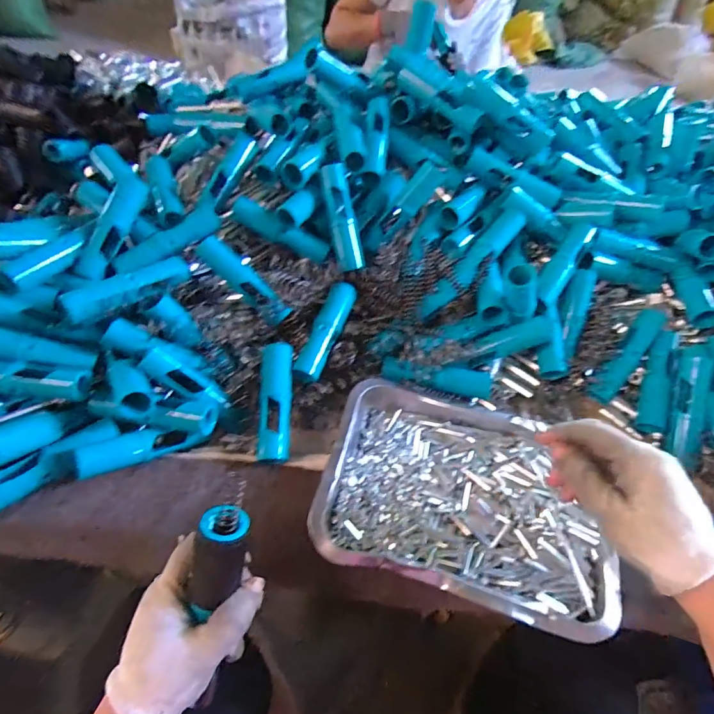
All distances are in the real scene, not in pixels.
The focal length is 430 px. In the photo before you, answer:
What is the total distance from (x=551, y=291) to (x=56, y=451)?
53.3cm

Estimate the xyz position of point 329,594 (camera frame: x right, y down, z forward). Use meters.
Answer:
(-0.051, 0.431, 0.780)

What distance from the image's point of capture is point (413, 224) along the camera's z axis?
55.8 centimetres

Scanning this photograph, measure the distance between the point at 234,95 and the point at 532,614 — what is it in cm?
73.5

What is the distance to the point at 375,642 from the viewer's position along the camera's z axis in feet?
2.466

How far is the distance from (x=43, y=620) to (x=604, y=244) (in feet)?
3.316

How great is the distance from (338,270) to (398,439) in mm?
210

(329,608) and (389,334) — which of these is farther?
(329,608)

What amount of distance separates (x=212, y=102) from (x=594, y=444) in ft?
2.225

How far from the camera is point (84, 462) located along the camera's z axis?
36.4 centimetres

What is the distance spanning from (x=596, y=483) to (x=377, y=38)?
57.65 inches

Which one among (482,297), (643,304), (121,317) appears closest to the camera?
(121,317)

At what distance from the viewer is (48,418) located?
1.311ft

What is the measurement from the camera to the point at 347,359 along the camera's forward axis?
472 mm

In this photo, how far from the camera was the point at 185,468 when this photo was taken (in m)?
0.395

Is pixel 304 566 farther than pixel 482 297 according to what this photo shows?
Yes

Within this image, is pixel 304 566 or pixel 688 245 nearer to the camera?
pixel 688 245

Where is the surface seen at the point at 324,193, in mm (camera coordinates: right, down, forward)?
(-38, -191, 500)

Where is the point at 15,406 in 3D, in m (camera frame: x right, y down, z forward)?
(-0.325, 0.047, 0.408)

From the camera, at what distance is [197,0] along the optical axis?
5.381 feet

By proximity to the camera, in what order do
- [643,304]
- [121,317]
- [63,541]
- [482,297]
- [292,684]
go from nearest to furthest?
1. [63,541]
2. [121,317]
3. [482,297]
4. [643,304]
5. [292,684]

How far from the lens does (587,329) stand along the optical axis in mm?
521

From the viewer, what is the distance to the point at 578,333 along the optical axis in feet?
1.677
